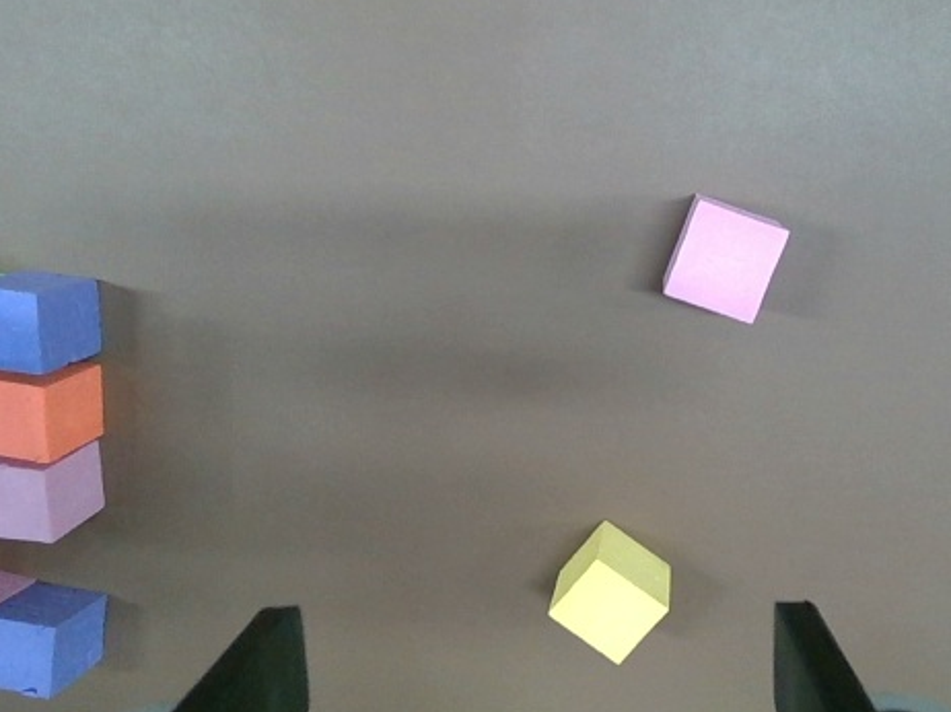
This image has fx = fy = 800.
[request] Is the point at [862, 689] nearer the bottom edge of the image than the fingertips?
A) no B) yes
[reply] B)
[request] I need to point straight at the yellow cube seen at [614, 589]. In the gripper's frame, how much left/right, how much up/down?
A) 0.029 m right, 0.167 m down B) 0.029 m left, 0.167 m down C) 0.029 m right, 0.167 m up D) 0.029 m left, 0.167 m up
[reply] A)
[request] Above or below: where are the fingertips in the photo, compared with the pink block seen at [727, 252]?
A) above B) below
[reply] B)
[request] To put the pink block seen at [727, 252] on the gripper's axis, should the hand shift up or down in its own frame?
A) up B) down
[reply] A)
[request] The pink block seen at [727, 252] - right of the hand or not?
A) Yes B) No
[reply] A)
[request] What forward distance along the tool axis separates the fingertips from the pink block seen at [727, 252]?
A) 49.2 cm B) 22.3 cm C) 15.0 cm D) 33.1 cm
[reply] D)
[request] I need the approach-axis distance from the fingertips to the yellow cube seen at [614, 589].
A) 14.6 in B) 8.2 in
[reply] A)
